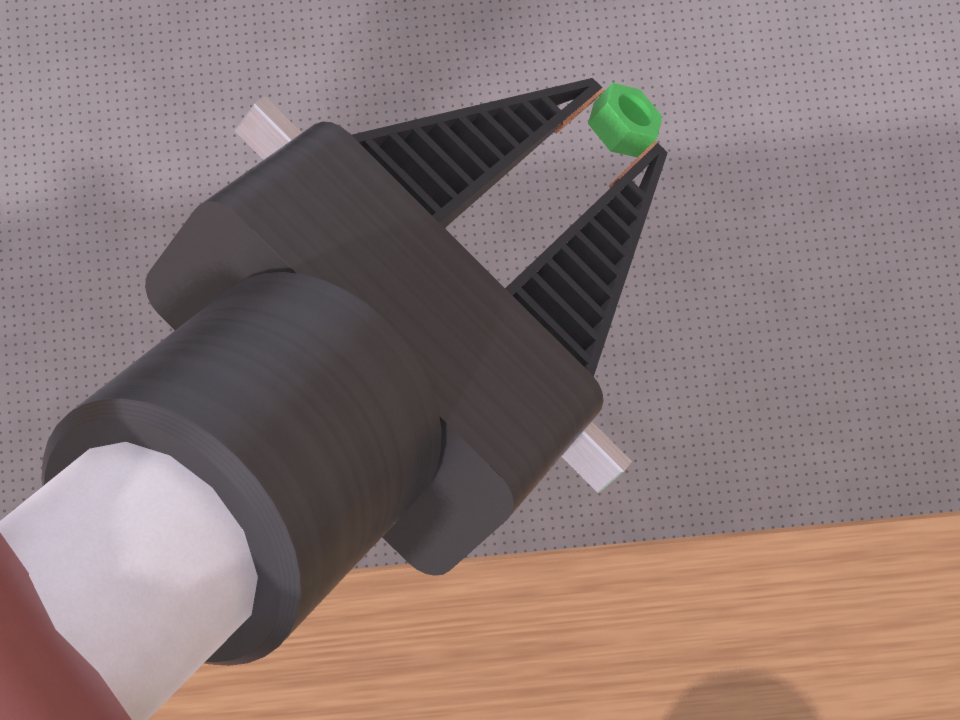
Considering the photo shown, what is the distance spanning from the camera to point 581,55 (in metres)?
1.764

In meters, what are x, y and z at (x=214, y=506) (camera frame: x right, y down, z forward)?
(-0.054, 0.030, 0.386)

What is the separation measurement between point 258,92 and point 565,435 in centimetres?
134.5

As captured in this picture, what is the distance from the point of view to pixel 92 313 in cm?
172.7

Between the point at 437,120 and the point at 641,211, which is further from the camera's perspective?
the point at 641,211

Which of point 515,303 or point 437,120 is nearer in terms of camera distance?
point 515,303

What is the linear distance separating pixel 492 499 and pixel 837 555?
0.371 meters

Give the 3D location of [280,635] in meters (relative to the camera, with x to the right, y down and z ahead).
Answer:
(-0.042, 0.058, 0.402)

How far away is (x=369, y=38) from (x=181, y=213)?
238 millimetres

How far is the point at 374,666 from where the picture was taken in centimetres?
77.6

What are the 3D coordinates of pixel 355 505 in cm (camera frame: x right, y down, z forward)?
(-2.7, 3.1, 40.8)

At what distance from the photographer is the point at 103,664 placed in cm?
35.4

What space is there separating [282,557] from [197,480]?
0.076ft

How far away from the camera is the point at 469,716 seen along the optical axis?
30.42 inches

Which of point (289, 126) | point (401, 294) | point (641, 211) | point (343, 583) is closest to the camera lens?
point (401, 294)

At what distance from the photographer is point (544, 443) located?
45.4 centimetres

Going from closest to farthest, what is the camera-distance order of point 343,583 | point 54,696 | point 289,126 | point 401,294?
point 54,696, point 401,294, point 289,126, point 343,583

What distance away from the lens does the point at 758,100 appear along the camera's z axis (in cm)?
175.5

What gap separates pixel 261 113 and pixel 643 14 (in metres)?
1.325

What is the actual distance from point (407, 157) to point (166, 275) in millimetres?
79

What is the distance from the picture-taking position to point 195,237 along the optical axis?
449 millimetres

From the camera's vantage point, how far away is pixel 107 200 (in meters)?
1.745

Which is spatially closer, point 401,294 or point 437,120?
point 401,294
